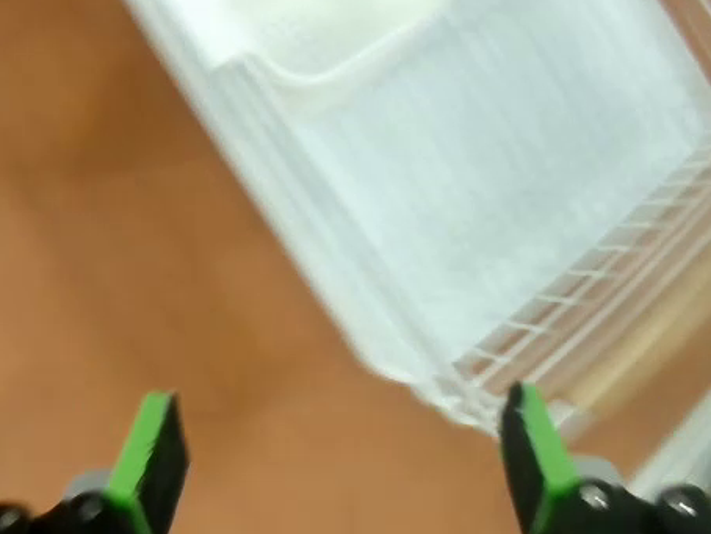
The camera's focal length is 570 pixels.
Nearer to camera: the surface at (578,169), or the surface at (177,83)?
Checking the surface at (578,169) against the surface at (177,83), the one with less depth is the surface at (177,83).
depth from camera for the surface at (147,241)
The range from the camera to the surface at (147,241) is 31cm.
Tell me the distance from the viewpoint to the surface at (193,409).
The range from the camera to the surface at (193,409) is 31cm.
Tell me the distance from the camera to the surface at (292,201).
Measured from the camera, the surface at (292,201) is 32cm away.
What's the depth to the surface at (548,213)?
The surface at (548,213) sits 35cm from the camera.
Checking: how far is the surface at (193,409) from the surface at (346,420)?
Measured in 3D, the distance from the surface at (193,409) to the surface at (346,420) is 9cm.
